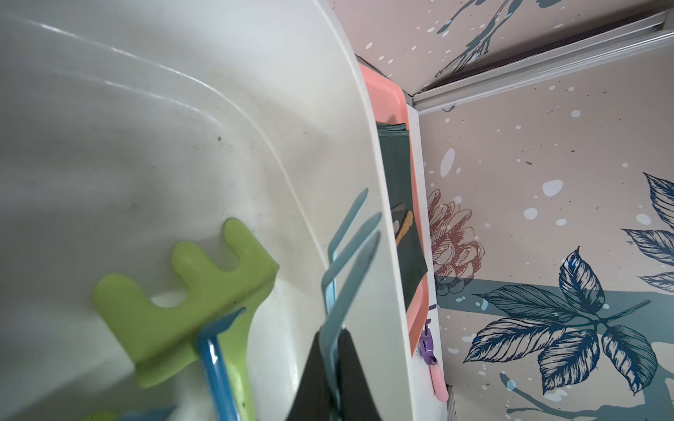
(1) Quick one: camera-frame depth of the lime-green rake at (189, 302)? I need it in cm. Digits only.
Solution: 9.8
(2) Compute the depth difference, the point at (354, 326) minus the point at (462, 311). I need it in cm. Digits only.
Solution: -47.1
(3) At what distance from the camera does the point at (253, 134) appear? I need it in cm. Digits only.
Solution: 14.1
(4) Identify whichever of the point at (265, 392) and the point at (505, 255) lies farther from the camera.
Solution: point at (505, 255)
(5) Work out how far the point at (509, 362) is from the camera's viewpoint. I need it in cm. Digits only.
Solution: 58.1
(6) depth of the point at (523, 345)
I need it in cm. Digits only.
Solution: 55.9
